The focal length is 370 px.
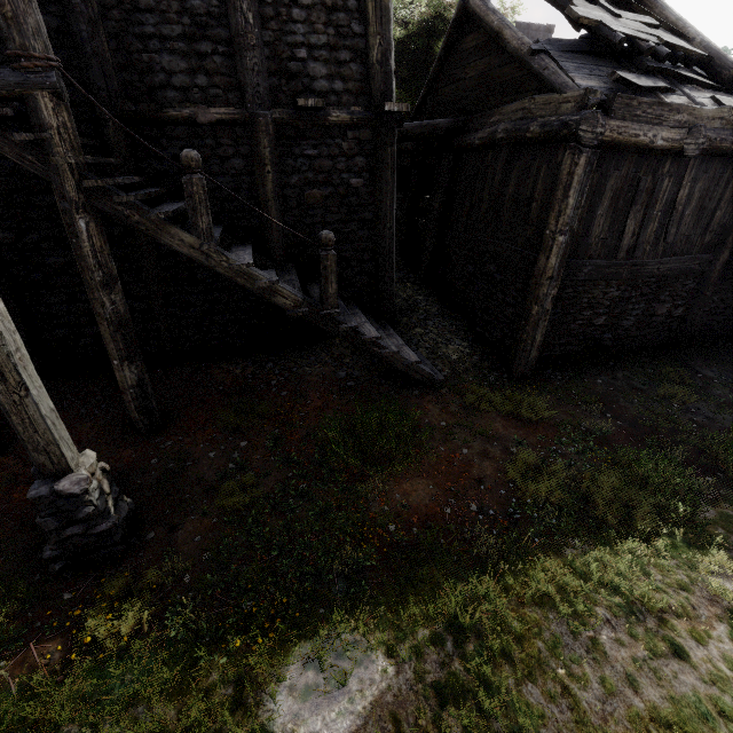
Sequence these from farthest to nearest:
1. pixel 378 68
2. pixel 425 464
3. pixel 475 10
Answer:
1. pixel 475 10
2. pixel 378 68
3. pixel 425 464

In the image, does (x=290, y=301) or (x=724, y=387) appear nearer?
(x=290, y=301)

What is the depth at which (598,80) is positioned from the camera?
7.03m

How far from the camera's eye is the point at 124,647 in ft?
12.2

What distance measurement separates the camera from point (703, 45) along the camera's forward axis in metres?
8.48

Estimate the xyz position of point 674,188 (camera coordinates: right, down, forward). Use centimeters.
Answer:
(643, -373, 767)

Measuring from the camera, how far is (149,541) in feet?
15.8

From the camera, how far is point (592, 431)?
7023 mm

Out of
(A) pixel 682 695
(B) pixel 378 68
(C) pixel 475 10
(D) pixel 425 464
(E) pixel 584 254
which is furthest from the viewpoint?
(C) pixel 475 10

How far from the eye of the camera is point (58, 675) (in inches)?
135

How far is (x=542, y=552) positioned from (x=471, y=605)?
4.30 feet

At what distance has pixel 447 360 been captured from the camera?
8.82 metres

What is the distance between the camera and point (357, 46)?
269 inches

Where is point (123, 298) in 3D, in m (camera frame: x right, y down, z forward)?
(-3.74, -1.05, 5.63)

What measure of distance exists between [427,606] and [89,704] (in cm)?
331

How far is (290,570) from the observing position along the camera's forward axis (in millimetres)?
4492

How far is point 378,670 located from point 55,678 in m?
3.05

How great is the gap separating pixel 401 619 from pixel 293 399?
4.51 metres

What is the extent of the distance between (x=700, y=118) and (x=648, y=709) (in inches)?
380

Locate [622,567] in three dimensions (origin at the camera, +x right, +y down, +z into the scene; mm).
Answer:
(3132, 2459, 4484)

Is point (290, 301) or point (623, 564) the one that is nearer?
point (623, 564)

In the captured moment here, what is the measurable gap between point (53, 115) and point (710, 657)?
9.43 m

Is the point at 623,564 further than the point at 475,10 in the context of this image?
No
